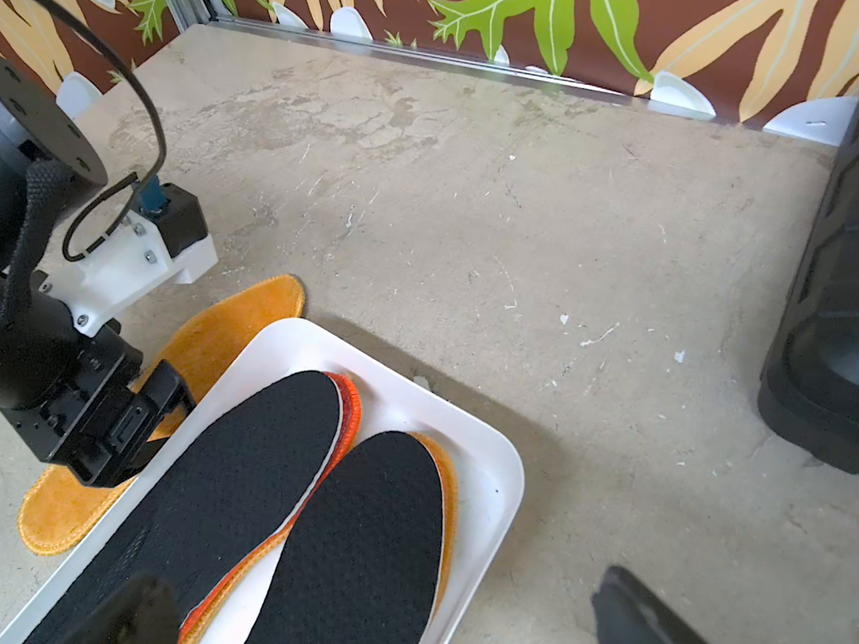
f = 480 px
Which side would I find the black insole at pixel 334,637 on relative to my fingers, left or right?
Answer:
left
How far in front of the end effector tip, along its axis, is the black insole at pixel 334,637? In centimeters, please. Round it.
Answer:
8
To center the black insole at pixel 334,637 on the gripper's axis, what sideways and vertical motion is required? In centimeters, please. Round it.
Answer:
left: 2 / down: 14
